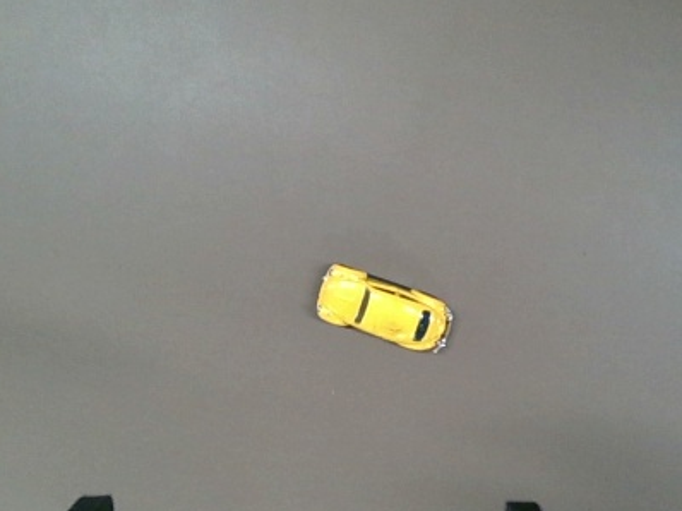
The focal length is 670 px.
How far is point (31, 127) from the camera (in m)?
0.56
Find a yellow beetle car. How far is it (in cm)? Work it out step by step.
Position in the image: (410, 318)
Endpoints: (321, 288), (448, 331)
Span in pixels = √((448 - 321)² + (331 - 288)²) = 134 px
Physical span ≈ 10.8 cm
Distance = focal length · physical span / span in pixels = 670 · 10.8 / 134 = 54.0 cm
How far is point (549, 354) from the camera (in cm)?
55.5
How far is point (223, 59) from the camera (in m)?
0.55
